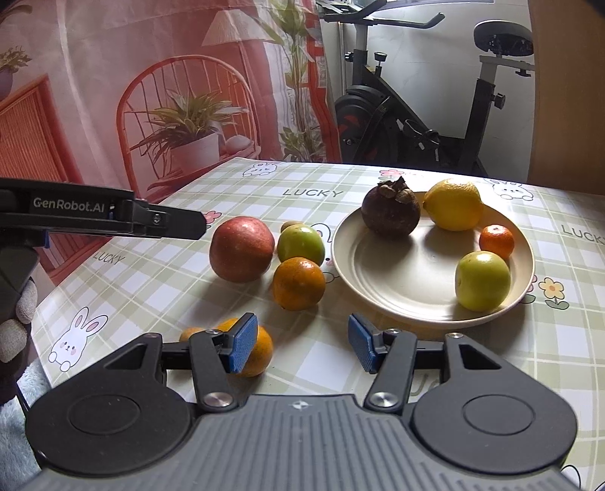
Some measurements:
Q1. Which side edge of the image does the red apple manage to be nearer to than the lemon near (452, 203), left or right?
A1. Left.

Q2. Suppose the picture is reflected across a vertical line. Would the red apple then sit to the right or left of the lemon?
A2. Right.

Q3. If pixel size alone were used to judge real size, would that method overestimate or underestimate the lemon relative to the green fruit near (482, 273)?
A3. Underestimate.

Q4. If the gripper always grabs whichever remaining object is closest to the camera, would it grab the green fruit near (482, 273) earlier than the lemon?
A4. Yes.

